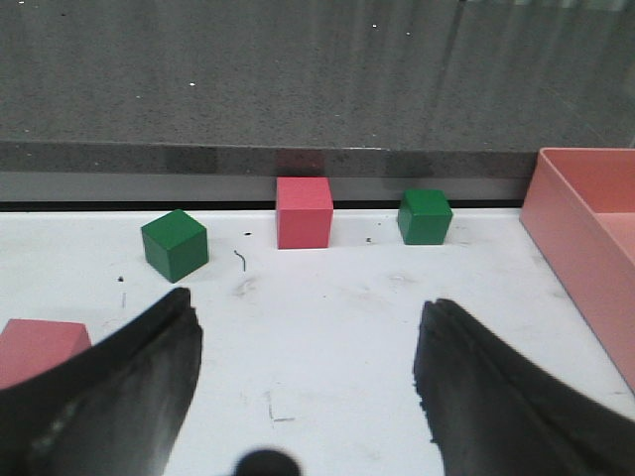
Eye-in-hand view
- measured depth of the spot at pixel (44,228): 555 mm
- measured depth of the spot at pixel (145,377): 84 mm
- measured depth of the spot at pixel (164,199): 596 mm
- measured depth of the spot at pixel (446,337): 99 mm
